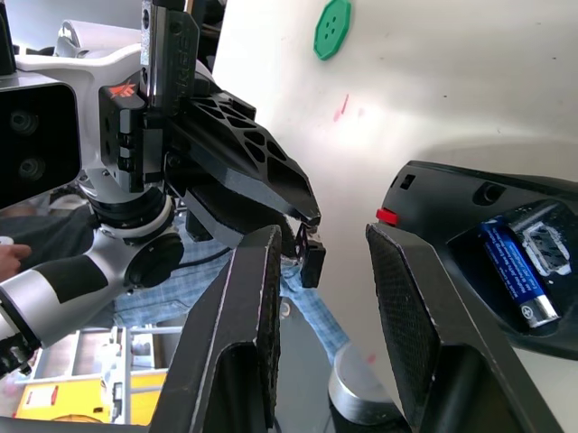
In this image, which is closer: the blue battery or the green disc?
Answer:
The blue battery.
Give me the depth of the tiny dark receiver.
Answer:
About 98 mm.
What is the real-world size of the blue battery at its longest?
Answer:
About 36 mm.
